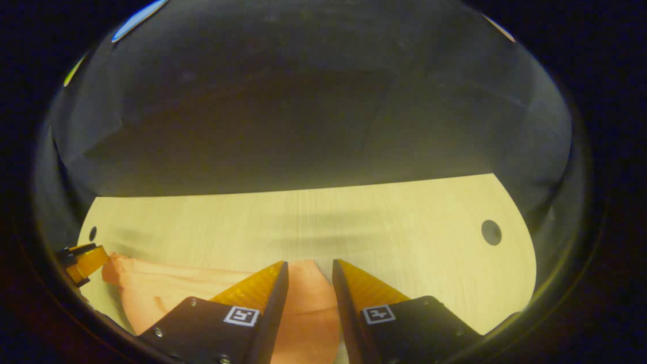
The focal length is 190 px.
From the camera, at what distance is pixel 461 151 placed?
241mm

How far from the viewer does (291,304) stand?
15.6cm

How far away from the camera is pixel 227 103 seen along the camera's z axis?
6.16 inches

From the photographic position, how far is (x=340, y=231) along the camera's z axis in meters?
0.235

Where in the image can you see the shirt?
[309,305]

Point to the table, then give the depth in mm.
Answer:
(400, 219), 248 mm

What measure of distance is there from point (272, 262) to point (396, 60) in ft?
0.939

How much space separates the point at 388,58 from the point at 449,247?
0.902 ft

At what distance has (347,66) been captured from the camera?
0.452 ft

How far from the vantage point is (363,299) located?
0.084 m

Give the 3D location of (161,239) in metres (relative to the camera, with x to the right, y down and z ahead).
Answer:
(-0.265, 0.109, 0.200)

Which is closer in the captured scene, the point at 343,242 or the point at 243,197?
the point at 343,242

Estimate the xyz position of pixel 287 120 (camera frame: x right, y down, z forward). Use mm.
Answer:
(-38, -75, 185)

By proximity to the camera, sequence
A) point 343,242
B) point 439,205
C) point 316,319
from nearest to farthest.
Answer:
point 316,319, point 343,242, point 439,205

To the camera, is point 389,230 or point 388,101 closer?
point 388,101

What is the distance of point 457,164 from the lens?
0.886 ft

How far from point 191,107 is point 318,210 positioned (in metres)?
0.229

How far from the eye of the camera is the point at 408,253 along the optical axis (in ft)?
0.672

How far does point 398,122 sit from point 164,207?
42.5cm
